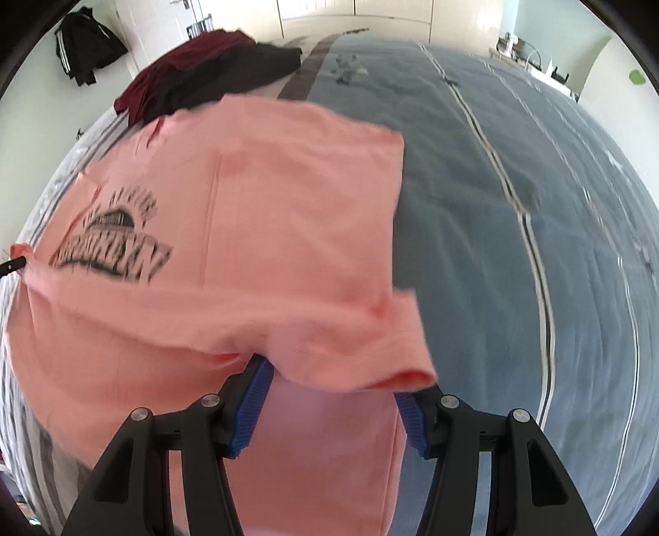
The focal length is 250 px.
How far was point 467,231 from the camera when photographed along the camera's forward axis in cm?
16.6

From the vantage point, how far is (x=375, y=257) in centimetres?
15.3

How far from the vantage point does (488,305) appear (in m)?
0.141

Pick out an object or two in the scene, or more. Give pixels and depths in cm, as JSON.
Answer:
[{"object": "blue quilt", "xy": [515, 185], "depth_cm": 19.0}]

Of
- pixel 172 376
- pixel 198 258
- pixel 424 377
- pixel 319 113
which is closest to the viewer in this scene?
pixel 424 377

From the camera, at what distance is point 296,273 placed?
0.490ft

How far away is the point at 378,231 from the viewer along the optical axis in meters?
0.163

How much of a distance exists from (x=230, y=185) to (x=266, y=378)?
0.155 metres

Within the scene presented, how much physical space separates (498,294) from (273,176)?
18.7 cm

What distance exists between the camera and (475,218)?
17.1 cm

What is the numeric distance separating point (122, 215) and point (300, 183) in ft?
0.618

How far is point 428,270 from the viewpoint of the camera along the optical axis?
15.4cm

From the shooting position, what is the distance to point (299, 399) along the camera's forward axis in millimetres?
118

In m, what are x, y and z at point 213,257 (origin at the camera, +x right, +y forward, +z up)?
(-0.076, 0.157, 0.017)

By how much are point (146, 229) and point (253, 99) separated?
0.204 m

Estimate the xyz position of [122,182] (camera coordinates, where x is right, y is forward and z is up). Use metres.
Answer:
(-0.256, 0.222, 0.126)

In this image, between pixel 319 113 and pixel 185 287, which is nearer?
pixel 185 287

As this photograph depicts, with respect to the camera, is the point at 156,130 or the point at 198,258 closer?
the point at 198,258
